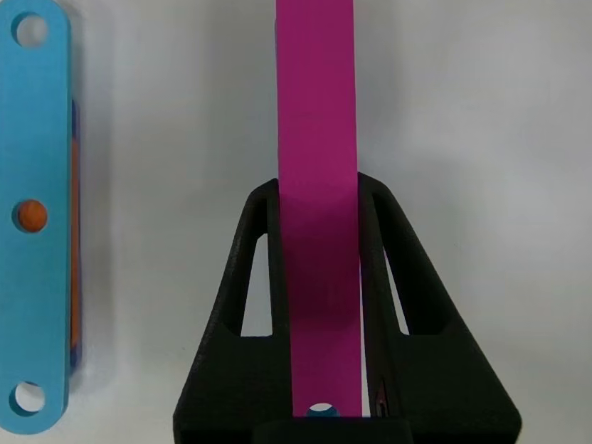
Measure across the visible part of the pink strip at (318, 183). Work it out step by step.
Physical size: about 2.1 cm
Edge pixels: (279, 185), (357, 183)
Size in the image = sqrt((357 - 279)^2 + (185 - 183)^2) = 78 px
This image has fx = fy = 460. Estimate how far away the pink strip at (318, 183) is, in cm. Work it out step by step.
Depth = focal length * physical size / size in the image = 460 * 2.1 / 78 = 12.4 cm
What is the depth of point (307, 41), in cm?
12.0
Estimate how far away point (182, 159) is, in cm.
14.0
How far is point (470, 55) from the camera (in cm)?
14.5
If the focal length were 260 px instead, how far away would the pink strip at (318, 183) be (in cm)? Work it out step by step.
Depth = focal length * physical size / size in the image = 260 * 2.1 / 78 = 7.0 cm
